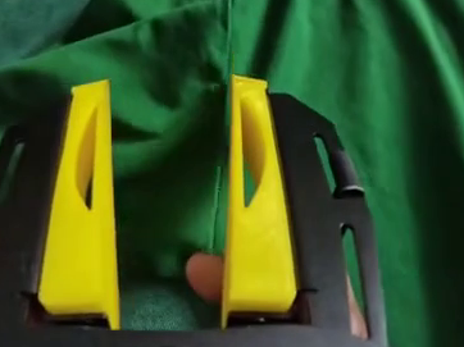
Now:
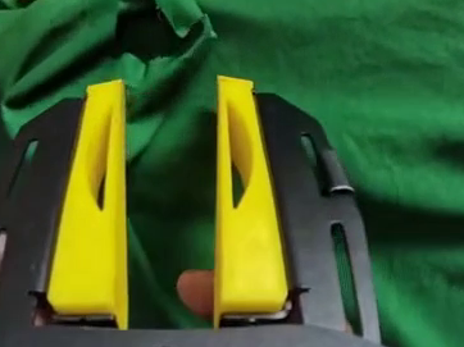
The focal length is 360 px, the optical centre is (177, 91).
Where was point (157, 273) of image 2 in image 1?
hidden
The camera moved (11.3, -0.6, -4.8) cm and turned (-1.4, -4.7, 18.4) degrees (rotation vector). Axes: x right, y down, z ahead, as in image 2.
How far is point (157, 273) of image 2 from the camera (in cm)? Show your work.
Same point in image 1: hidden, so can't triangulate
Depth by eye ≈ 19.8 cm
